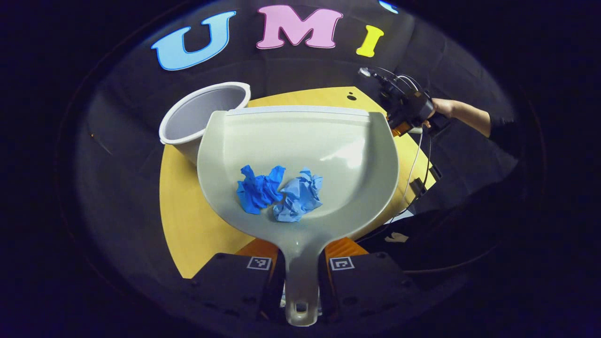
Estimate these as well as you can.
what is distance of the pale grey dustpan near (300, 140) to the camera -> About 14.5 cm.
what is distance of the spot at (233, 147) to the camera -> About 14.2 cm.
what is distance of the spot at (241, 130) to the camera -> About 14.2 cm.
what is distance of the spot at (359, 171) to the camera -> About 14.2 cm.
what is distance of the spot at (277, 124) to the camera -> About 14.2 cm.
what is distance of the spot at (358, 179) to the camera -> About 14.0 cm.
